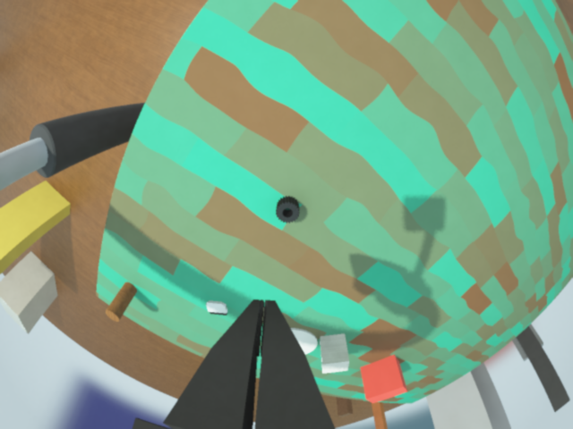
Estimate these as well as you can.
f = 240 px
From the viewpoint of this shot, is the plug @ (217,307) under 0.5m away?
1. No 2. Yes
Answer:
2
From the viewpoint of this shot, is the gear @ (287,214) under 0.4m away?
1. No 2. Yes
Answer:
2
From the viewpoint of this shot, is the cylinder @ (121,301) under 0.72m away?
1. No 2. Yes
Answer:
2
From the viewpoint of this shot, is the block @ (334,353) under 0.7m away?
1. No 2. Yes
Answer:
2
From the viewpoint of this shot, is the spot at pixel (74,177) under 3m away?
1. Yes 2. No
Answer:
1
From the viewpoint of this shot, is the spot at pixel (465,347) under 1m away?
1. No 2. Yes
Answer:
2
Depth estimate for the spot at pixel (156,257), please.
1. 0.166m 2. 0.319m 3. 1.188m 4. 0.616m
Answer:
2
